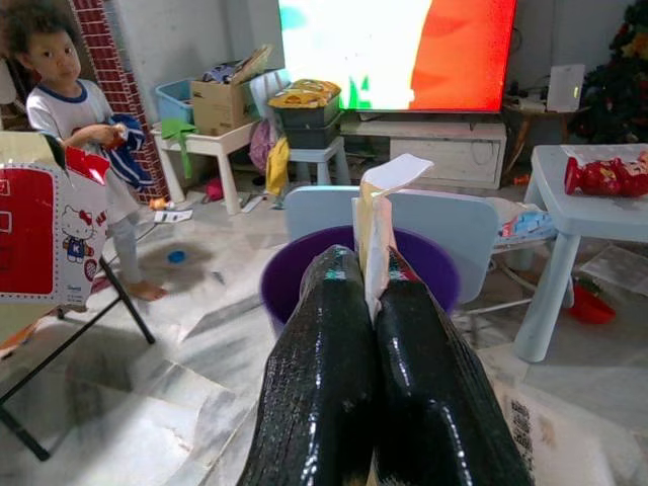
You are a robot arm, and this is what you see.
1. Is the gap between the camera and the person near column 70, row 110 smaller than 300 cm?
yes
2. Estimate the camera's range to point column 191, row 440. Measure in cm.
roughly 101.8 cm
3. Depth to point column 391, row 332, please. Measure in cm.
roughly 6.2 cm
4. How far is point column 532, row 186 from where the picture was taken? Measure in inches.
roughly 51.8 in
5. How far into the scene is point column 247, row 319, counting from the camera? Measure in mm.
roughly 1385 mm
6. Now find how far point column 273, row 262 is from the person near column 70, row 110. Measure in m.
roughly 1.117 m
